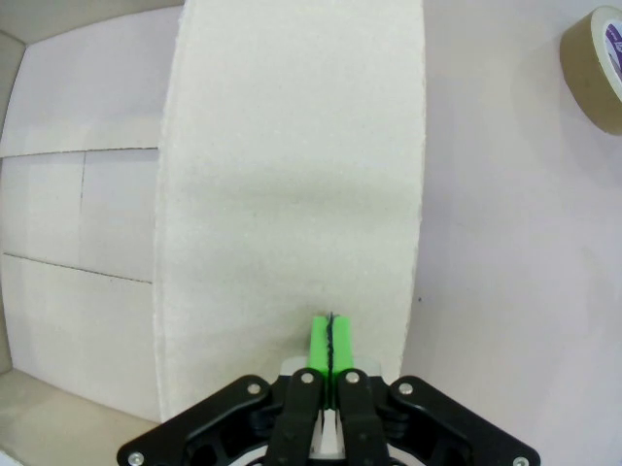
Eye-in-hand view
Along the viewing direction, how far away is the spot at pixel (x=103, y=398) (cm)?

24.6 cm

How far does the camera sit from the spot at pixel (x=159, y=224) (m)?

0.141 m

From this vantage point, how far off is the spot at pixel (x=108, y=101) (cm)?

22.7 cm

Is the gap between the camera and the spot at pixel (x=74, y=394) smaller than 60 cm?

yep

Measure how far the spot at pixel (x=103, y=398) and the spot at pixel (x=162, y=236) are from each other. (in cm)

21.3 cm

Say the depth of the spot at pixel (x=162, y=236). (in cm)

14.1 cm

